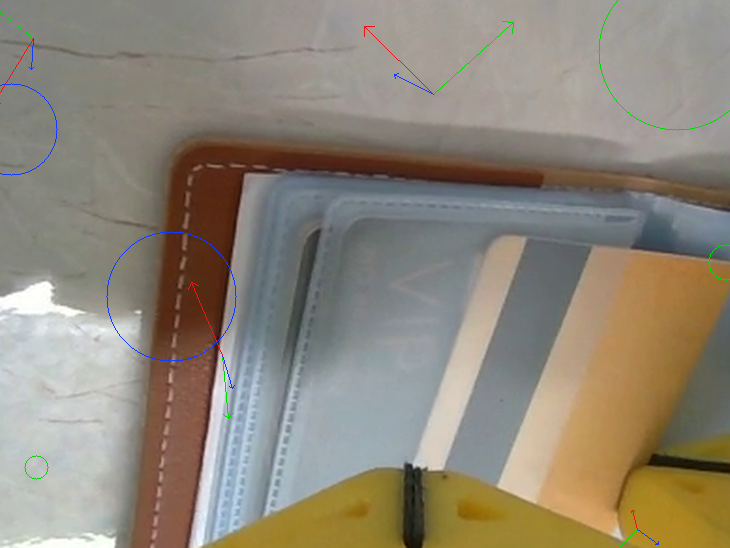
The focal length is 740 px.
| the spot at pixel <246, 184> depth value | 102 mm |
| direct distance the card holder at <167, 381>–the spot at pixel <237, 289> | 19 mm |
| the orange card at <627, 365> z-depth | 136 mm |
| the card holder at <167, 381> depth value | 114 mm |
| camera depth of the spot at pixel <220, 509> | 126 mm |
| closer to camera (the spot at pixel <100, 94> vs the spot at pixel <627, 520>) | the spot at pixel <100, 94> |
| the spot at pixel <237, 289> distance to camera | 108 mm |
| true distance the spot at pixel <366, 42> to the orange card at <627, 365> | 78 mm |
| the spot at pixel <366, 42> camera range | 101 mm |
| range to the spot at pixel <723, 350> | 152 mm |
